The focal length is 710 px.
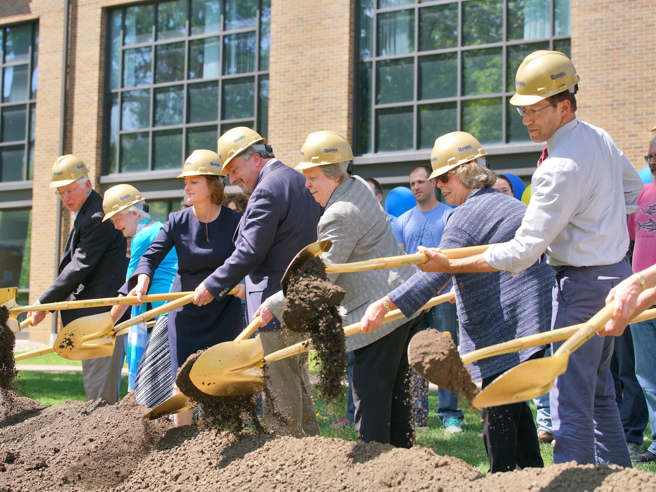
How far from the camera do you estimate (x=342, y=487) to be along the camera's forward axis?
3.38m

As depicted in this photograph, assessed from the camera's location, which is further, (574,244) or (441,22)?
(441,22)

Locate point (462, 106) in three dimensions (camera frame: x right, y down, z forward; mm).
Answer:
(2539, -2638, 13291)

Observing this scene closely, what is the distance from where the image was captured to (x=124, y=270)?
6.44m

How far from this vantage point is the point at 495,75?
13018 millimetres

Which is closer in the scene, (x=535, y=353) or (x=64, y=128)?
(x=535, y=353)

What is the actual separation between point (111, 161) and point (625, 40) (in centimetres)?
1153

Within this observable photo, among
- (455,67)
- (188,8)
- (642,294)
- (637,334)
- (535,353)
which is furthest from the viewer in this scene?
(188,8)

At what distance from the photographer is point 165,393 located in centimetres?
549

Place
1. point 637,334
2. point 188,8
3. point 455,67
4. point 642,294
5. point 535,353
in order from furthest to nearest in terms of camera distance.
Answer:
point 188,8 > point 455,67 > point 637,334 > point 535,353 > point 642,294

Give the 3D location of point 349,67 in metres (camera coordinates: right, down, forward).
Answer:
(0.42, -3.54, 13.97)

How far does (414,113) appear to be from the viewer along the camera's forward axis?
1362 centimetres

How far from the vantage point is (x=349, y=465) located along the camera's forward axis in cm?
356

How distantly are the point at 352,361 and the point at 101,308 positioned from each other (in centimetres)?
266

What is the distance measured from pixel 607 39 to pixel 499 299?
9.78m

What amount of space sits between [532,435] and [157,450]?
90.5 inches

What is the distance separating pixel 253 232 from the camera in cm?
470

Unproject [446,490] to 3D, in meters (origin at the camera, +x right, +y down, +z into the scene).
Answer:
(0.52, 1.07, 3.08)

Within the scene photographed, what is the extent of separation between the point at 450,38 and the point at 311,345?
10978mm

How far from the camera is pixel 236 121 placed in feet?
50.8

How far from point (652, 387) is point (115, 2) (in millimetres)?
15550

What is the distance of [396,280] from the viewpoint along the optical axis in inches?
168
